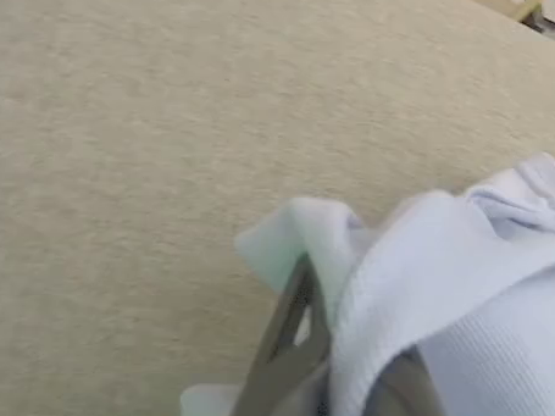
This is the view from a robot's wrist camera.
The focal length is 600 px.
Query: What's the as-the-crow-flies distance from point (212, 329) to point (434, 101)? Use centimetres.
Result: They're about 16.5 centimetres apart.
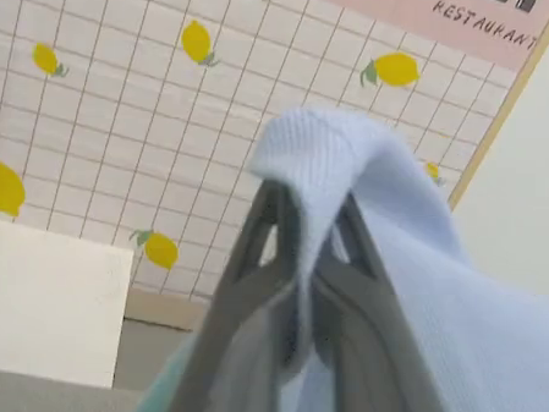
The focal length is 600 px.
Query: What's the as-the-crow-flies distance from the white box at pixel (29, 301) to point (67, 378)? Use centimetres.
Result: They're about 13.0 centimetres apart.
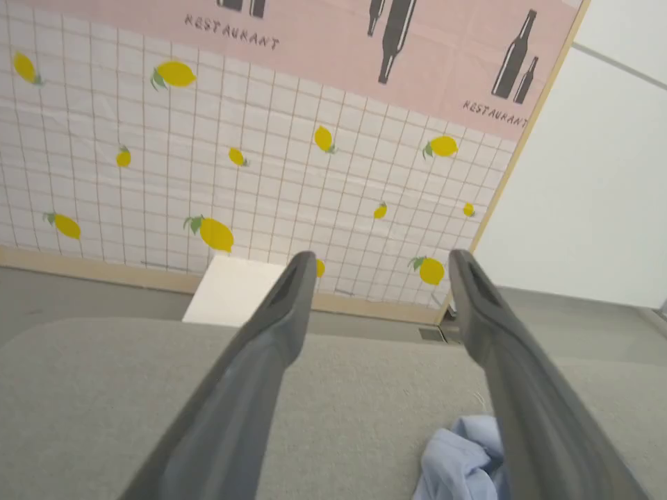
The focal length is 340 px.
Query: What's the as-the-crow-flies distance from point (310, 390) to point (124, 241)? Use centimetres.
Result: They're about 67.7 centimetres apart.
